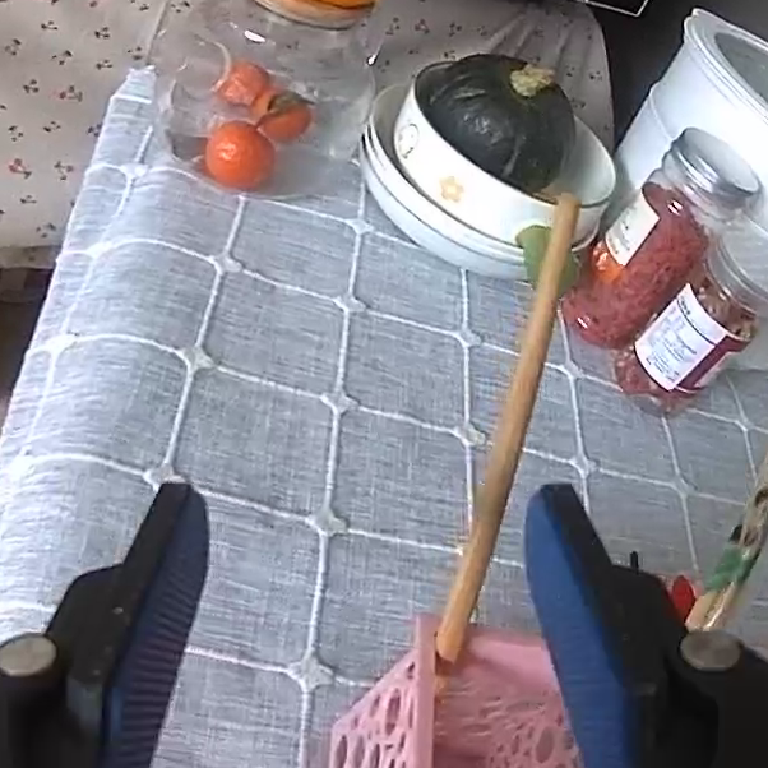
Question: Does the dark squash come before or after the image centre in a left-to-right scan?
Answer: after

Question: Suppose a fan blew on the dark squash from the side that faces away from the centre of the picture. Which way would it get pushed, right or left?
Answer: left

